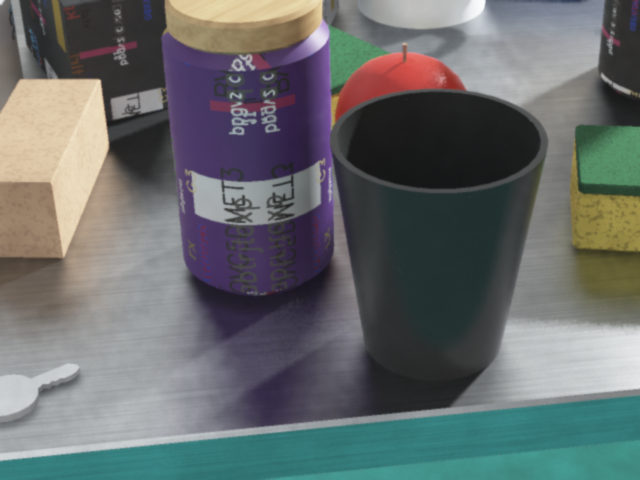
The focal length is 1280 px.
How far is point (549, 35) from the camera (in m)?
0.86
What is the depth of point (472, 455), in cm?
55.9
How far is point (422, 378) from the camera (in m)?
0.56
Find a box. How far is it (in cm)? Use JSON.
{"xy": [48, 163], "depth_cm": 64.1}
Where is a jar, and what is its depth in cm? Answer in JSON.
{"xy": [251, 140], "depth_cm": 56.5}
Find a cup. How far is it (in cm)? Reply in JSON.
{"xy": [436, 239], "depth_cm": 50.8}
